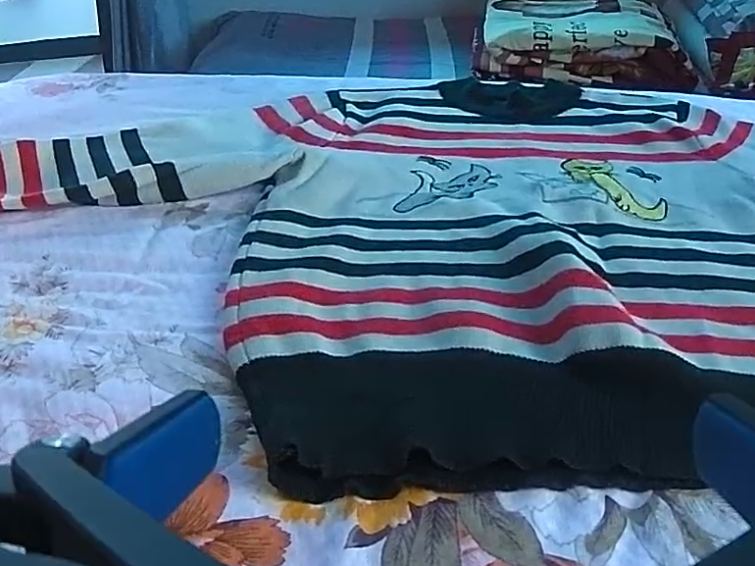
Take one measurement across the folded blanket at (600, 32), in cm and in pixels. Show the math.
Actual size ≈ 46.7 cm
Endpoints: (480, 24), (677, 38)
Size in the image = √((677 − 480)² + (38 − 24)²) = 197 px
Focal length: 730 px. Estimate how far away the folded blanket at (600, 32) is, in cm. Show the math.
Depth = focal length × actual size / size in the image = 730 × 46.7 / 197 = 173.1 cm
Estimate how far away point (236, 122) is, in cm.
71.1
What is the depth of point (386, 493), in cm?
34.4
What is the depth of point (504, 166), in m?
0.678
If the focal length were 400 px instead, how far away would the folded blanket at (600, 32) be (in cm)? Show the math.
Depth = focal length × actual size / size in the image = 400 × 46.7 / 197 = 94.8 cm
